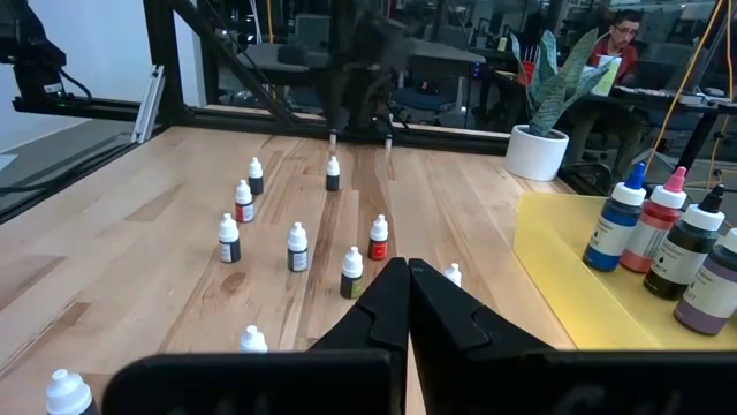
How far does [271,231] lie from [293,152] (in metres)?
0.27

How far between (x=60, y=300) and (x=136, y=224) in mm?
129

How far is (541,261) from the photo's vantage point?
0.38 metres

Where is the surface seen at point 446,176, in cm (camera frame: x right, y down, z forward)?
(13.5, -5.4, 63.8)

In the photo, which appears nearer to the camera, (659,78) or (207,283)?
(207,283)

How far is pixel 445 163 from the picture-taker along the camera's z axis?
698 millimetres

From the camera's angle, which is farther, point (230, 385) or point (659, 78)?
point (659, 78)

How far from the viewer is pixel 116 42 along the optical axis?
1.86 m

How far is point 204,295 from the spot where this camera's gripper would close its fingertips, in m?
0.28

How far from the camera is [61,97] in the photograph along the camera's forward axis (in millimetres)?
741

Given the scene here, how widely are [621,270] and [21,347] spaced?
56.4 cm

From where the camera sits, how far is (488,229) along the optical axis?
0.48 meters

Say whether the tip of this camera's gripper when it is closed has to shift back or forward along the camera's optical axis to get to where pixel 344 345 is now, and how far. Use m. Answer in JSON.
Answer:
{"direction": "back", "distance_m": 0.050}

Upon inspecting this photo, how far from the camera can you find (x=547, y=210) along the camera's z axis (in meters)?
0.43

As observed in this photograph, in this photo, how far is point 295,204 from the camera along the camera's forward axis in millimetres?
498

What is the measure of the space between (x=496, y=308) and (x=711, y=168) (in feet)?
10.30

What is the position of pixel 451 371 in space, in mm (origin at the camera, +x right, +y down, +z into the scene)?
(15, 28, 64)

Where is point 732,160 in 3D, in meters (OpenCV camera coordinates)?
(2.669, -0.347, 2.704)

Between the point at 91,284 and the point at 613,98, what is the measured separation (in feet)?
7.79

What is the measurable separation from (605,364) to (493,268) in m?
0.40

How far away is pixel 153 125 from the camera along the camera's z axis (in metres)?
0.67

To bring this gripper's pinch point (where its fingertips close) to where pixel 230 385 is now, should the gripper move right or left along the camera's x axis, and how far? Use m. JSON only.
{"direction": "left", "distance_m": 0.023}

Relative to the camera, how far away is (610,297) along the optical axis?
274 millimetres

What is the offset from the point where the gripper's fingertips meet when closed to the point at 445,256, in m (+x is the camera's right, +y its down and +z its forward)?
(0.077, 0.035, 0.313)

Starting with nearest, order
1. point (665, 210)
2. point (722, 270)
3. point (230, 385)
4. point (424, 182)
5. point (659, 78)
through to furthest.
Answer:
point (230, 385), point (722, 270), point (665, 210), point (424, 182), point (659, 78)

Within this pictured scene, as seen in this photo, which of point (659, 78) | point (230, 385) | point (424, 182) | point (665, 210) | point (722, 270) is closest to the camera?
point (230, 385)
